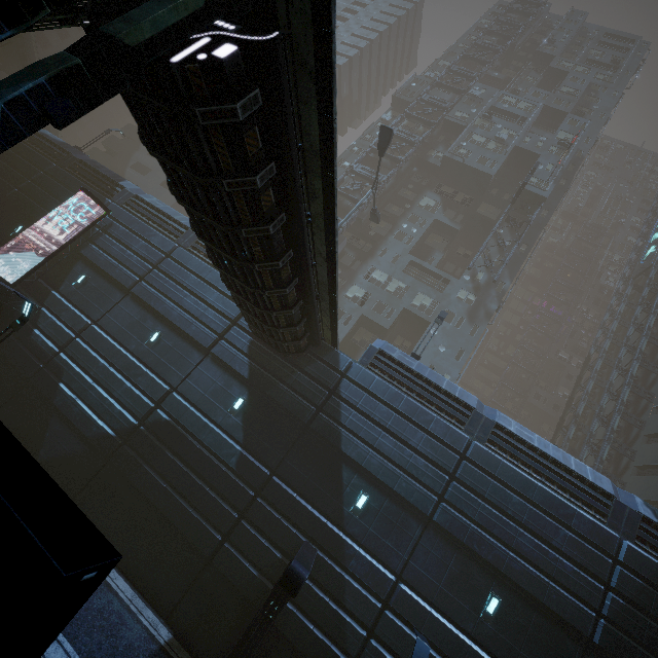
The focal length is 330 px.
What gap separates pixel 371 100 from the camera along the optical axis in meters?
63.7

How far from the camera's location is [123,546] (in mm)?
12672

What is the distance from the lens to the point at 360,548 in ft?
40.4

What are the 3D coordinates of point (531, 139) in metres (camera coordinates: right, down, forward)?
(23.51, -22.07, 38.28)

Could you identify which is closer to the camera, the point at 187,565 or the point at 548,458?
the point at 187,565

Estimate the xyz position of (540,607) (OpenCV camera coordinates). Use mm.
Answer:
(7395, 9734, 11516)

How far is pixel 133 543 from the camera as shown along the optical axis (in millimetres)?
12703

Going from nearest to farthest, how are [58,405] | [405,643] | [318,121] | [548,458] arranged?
[318,121]
[405,643]
[548,458]
[58,405]

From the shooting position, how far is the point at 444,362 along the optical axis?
98.9 feet

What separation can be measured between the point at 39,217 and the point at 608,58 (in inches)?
2968

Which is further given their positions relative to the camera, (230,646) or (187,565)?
(187,565)

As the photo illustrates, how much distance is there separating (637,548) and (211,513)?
1595 centimetres

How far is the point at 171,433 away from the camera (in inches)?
560

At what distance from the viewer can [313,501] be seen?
13141 mm

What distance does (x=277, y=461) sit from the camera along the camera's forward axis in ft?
45.3

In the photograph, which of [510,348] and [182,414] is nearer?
[182,414]

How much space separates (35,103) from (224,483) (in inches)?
516

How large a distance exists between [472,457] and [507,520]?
2.43m

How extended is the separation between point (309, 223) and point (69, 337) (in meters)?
14.7

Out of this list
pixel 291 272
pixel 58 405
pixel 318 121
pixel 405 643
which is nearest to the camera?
pixel 318 121

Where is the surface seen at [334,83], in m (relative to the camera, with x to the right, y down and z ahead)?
(0.09, -4.04, 5.42)

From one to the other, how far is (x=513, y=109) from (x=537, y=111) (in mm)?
2796

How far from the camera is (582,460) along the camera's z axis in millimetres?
29672
